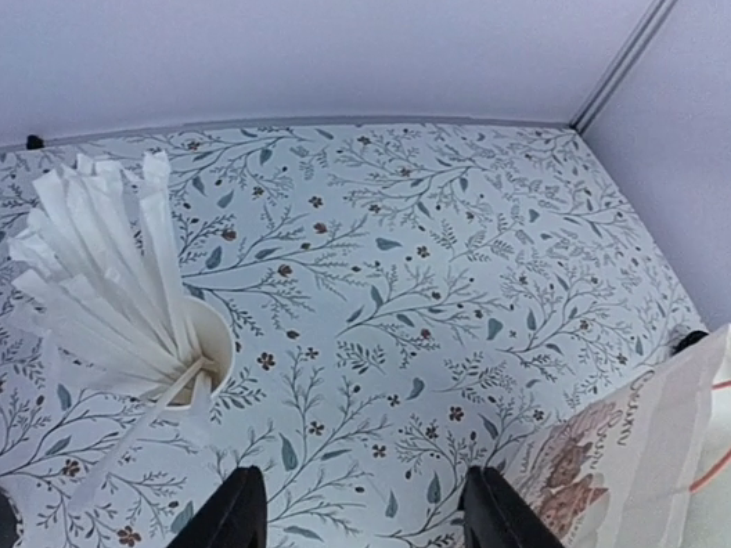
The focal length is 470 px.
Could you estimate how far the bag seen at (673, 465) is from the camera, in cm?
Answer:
20.4 centimeters
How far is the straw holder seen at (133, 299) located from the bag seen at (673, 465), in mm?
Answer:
319 millimeters
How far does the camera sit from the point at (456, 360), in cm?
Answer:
49.9 centimeters
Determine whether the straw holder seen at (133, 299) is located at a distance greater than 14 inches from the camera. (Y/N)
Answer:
N
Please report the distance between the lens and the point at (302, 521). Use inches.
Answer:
14.4 inches
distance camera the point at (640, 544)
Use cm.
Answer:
18.3 centimeters
